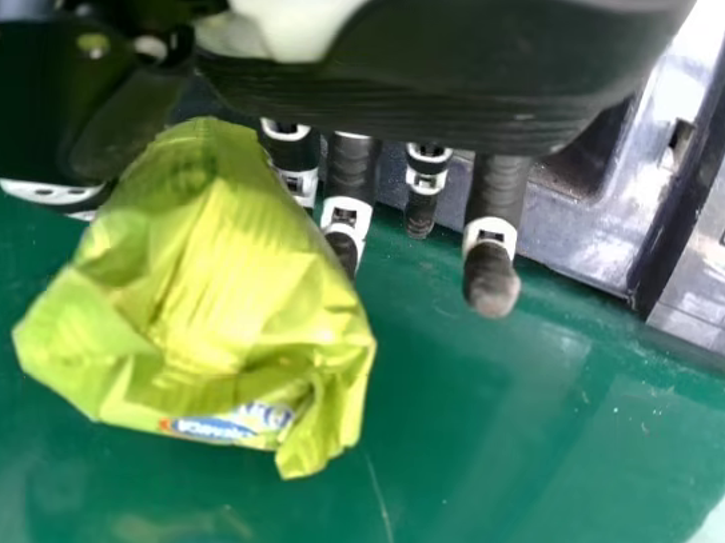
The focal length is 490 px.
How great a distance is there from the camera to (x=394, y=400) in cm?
13.1

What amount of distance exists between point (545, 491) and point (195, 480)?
0.082 m

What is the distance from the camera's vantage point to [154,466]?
0.091 meters

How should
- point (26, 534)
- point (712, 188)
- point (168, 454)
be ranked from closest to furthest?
point (26, 534), point (168, 454), point (712, 188)

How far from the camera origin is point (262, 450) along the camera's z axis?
102 millimetres

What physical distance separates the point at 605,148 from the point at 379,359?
0.152 m

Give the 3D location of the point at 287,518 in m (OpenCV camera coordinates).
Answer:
(-0.015, 0.049, 0.089)

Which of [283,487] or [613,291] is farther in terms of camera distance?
[613,291]

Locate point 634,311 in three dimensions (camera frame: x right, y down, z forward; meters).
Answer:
(0.138, 0.022, 0.224)

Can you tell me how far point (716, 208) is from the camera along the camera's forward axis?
6.53 inches

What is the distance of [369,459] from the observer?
109 millimetres

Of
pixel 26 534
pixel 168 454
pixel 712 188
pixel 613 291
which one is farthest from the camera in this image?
pixel 613 291

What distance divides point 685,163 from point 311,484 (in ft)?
0.679

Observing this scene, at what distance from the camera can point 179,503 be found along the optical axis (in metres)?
0.085

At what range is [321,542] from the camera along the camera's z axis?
86 millimetres

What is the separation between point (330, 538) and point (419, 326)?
9.3 centimetres

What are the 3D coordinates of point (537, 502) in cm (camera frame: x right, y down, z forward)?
(4.2, 5.7, 10.7)

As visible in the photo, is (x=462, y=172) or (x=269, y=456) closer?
(x=269, y=456)

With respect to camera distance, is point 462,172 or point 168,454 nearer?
point 168,454

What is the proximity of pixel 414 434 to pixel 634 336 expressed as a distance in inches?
5.66

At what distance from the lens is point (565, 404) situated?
5.78 inches

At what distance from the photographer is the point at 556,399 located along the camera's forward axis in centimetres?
14.8

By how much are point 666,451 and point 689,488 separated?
0.056ft
